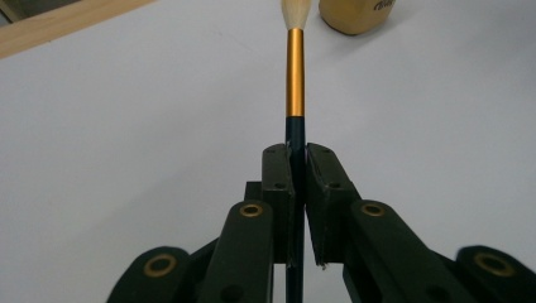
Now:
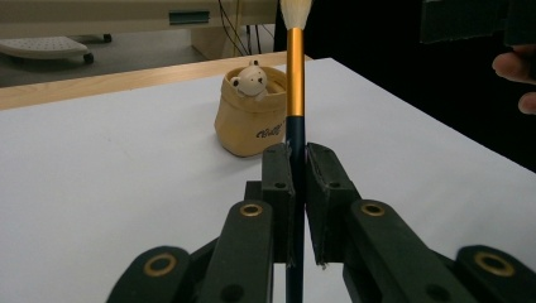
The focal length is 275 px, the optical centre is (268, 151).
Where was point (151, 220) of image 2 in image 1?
hidden
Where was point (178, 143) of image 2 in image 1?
[286, 29]
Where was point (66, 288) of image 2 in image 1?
[254, 158]
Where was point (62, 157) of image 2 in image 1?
[188, 56]
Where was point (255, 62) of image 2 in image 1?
out of view
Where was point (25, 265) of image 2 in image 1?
[214, 144]
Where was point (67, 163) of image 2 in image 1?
[195, 61]
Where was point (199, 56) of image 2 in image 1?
out of view
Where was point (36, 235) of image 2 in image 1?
[207, 122]
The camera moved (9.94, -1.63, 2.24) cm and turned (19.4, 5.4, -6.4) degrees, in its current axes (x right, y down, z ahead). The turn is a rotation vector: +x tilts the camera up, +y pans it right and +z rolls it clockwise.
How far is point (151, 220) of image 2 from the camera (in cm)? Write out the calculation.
In image 1: hidden, so can't triangulate
Estimated depth ≈ 23.1 cm
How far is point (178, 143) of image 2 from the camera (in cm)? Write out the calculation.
In image 1: (286, 29)
Lens distortion: small
Corrected for the turn = (286, 29) rotated by (-19.4, -5.4, 6.4) degrees = (267, 130)
Parallax in x = 267 − 178 = 89 px
Pixels from centre = 267 − 268 = -1 px
Depth = (focal length × move right − pixels from centre × move ahead) / parallax = (275 × 9.94 − (-1) × 2.24) / 89 = (2733.5 − (-2.24)) / 89 = 2735.74 / 89 = 30.7 cm
